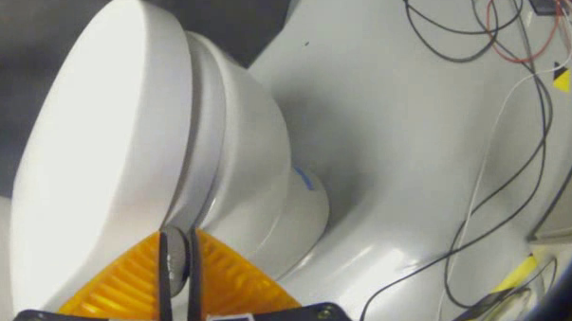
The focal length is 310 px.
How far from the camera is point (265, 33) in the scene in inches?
30.09

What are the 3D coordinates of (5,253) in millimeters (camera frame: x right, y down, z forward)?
(-399, 191, 313)

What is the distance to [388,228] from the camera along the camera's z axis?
502mm

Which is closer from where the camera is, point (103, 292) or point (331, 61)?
point (103, 292)

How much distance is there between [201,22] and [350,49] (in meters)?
0.35

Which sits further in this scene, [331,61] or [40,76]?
[331,61]

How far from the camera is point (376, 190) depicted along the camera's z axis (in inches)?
21.57

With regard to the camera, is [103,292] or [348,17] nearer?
[103,292]

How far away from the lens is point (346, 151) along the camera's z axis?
2.002 ft

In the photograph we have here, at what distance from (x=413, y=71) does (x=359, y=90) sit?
5.05 inches

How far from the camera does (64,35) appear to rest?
1.508ft

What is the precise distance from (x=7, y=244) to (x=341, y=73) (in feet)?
2.46

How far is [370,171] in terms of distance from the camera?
1.866ft

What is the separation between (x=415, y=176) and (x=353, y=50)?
350 millimetres

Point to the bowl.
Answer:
(255, 164)

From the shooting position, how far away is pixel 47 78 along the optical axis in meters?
0.50

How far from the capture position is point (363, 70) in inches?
25.06

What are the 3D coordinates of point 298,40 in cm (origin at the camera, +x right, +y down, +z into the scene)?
(5.0, -35.2, 76.4)
